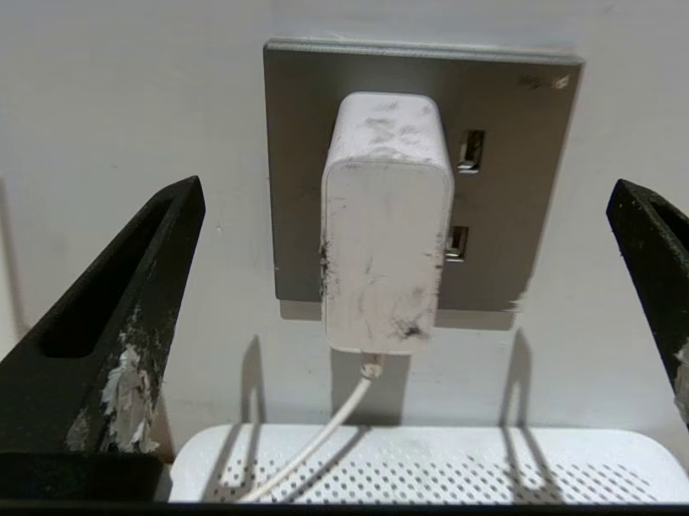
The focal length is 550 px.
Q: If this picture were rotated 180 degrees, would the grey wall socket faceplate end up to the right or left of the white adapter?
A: left
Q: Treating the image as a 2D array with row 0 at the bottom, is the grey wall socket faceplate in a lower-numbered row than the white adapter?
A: no
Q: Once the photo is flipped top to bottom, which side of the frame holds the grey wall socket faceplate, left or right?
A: right
